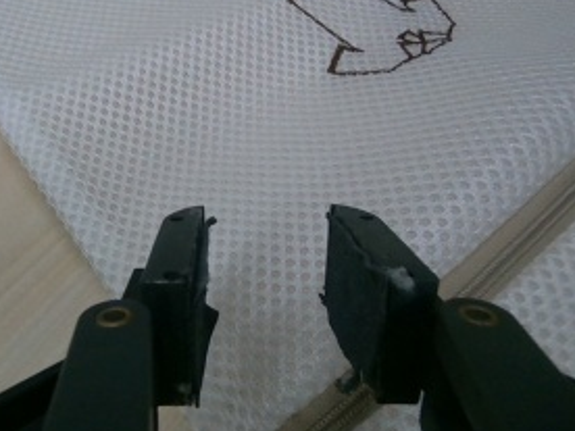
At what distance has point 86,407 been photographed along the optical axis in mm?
50

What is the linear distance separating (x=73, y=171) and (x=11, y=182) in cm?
2.4

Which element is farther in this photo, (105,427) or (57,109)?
(57,109)

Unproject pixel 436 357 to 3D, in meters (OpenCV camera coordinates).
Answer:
(0.021, 0.021, 0.070)

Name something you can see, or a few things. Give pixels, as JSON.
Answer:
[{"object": "beige zipper", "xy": [540, 209]}, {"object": "mesh", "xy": [259, 117]}]

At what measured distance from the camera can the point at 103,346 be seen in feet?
0.195

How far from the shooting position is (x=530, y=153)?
15.5cm

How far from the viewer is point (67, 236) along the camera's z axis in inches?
5.37

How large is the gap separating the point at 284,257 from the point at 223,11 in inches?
4.65

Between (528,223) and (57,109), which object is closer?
(528,223)

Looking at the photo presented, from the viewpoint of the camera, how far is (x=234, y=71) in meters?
0.168

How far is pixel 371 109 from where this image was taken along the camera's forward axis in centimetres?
16.6

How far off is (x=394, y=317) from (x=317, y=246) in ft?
0.171

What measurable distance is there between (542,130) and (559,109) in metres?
0.015

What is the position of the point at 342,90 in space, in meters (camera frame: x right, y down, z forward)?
(0.020, -0.046, 0.169)

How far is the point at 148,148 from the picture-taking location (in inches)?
5.80

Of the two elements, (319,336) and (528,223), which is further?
(528,223)

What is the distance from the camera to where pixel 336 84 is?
0.170m
